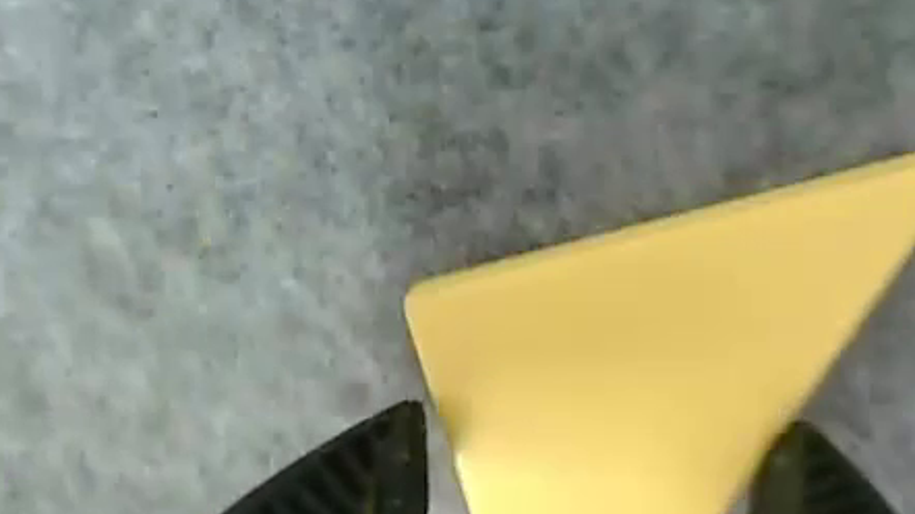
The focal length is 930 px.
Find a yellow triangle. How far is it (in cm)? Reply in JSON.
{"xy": [617, 376], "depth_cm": 11.8}
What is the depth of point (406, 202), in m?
0.125
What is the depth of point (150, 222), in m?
0.129
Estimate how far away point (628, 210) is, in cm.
12.3
